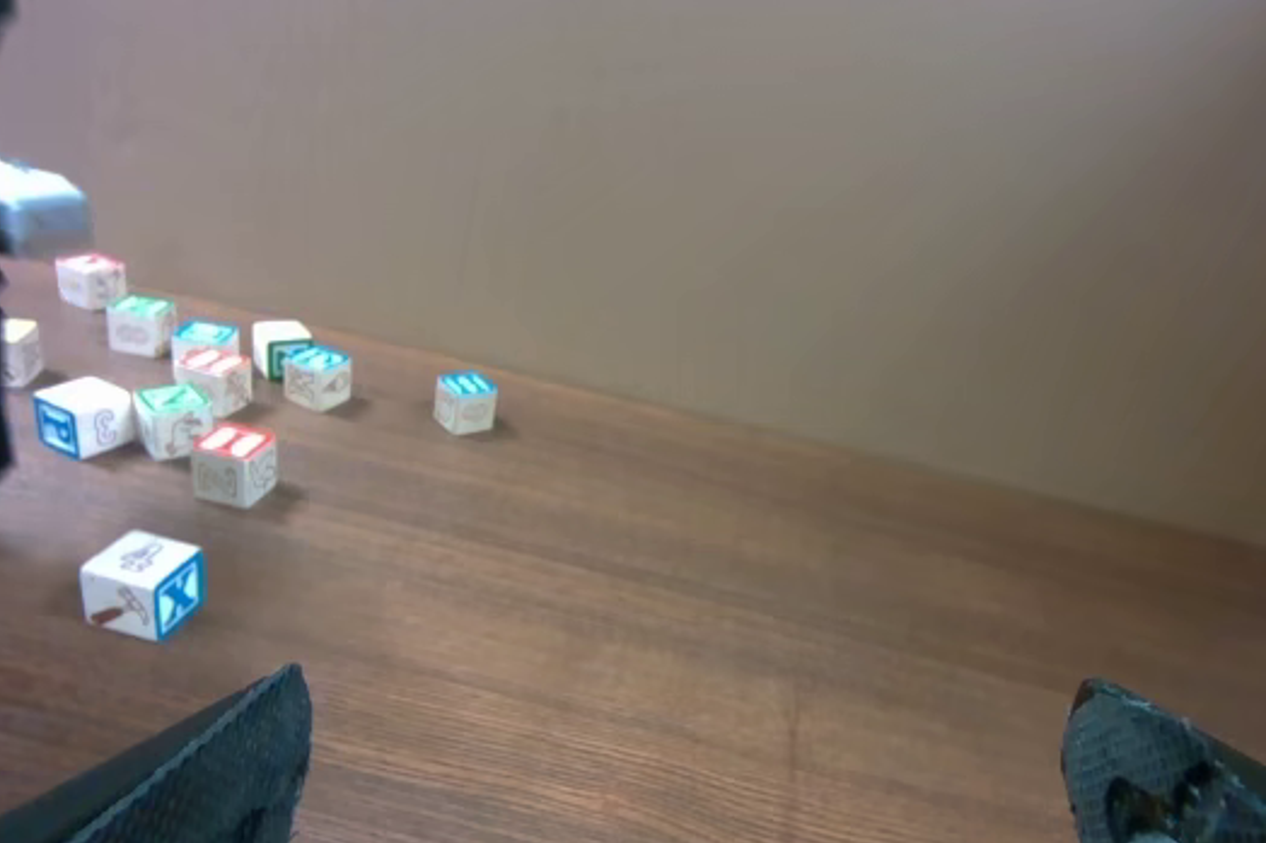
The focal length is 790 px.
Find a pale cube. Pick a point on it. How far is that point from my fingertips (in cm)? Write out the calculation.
Where the fingertips would meet: pixel (686, 717), depth ≈ 9.5 cm
Pale cube: pixel (146, 576), depth ≈ 30.4 cm
Ahead = object depth - fingertip depth = 30.4 - 9.5 = 20.9 cm
Right of the fingertips ≈ -21.2 cm
Down from the fingertips ≈ 2.2 cm
Straight-line distance = √(ahead² + right² + down²) = √(20.9² + (-21.2)² + 2.2²) = 29.9 cm
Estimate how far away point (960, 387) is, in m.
0.627
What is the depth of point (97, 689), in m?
0.287
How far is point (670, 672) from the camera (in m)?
0.365
